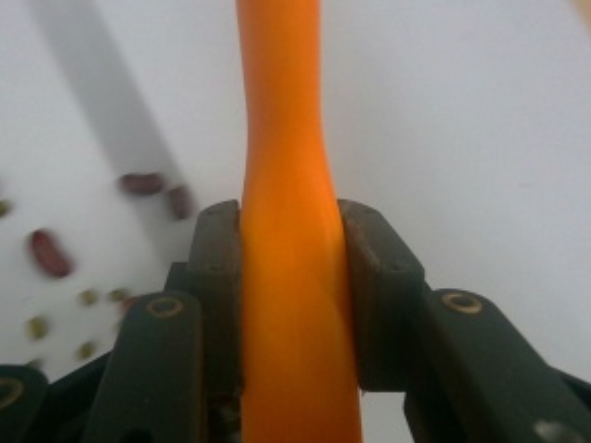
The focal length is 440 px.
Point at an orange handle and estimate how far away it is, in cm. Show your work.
Location: (285, 204)
Edges: (241, 244), (343, 243)
Size in the image = √((343 - 241)² + (244 - 243)²) = 102 px
Actual size ≈ 1.9 cm
Depth = focal length · actual size / size in the image = 440 · 1.9 / 102 = 8.2 cm
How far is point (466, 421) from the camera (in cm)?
5.6
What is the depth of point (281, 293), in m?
0.078
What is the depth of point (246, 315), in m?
0.079
